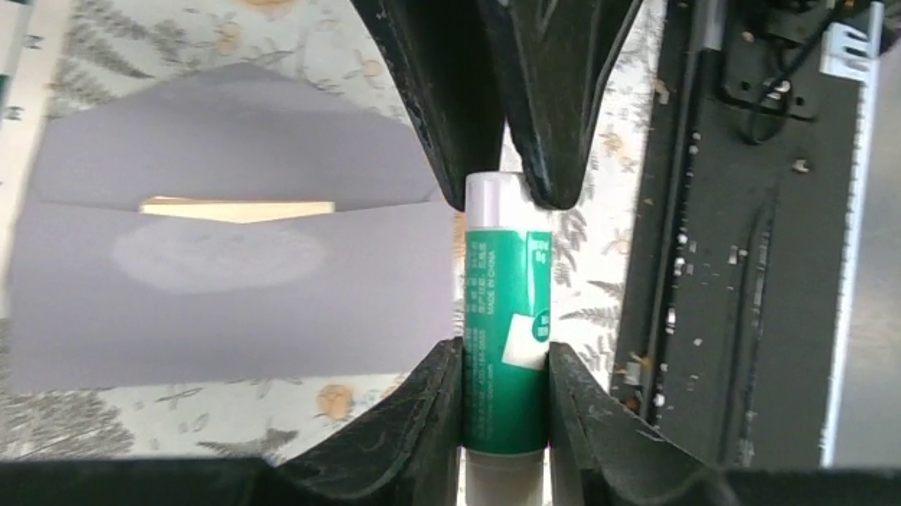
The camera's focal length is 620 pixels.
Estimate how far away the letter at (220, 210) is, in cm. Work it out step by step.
Actual size ≈ 9.0 cm
Edges: (141, 207), (323, 214)
Size in pixels = √((323 - 141)² + (214 - 207)²) = 182 px
Depth = focal length · actual size / size in pixels = 620 · 9.0 / 182 = 30.7 cm
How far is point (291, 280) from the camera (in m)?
0.33
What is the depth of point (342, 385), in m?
0.34
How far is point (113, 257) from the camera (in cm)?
31.1
